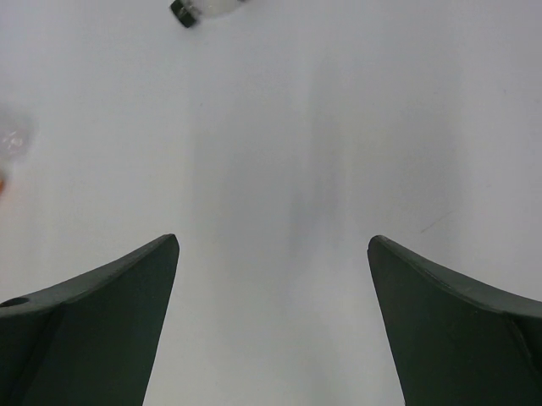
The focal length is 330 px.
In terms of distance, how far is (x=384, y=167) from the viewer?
0.332m

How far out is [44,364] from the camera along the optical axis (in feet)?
0.217

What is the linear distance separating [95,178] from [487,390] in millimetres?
437

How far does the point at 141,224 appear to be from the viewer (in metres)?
0.387

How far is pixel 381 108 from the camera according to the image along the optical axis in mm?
338

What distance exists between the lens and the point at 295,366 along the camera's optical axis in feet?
1.101

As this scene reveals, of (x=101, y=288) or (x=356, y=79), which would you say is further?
(x=356, y=79)

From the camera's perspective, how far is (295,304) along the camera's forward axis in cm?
34.1

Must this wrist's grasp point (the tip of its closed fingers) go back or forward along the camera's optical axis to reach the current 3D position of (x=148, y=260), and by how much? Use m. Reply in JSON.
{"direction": "back", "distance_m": 0.031}

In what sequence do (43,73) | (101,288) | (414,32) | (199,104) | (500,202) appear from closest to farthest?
(101,288) < (500,202) < (414,32) < (199,104) < (43,73)

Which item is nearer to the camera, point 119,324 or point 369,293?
point 119,324

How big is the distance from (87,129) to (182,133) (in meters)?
0.133

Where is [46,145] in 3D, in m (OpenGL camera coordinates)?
(-0.299, 0.078, -0.428)

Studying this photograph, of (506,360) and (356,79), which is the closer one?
(506,360)

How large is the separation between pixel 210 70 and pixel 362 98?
0.177 metres

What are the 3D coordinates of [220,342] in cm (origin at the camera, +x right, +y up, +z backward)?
(-5.8, -14.8, -35.5)

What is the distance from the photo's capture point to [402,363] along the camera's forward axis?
0.112 meters

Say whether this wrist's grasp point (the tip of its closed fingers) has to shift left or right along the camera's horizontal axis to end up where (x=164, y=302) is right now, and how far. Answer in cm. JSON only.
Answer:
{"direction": "left", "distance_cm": 4.4}

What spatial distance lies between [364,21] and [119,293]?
14.39 inches

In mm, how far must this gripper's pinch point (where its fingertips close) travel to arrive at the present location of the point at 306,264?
200

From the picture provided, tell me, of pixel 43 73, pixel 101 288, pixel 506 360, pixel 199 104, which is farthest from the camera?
pixel 43 73

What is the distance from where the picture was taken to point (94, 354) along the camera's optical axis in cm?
8.4

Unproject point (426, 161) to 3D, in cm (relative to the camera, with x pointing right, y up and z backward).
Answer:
(14.9, 4.2, -32.4)

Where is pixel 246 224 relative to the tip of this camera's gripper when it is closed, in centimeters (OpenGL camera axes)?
(-2.9, -0.4, -21.0)

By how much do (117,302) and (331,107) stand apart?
305mm

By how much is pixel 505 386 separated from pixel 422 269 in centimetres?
3.9

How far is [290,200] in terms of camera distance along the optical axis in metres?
0.351
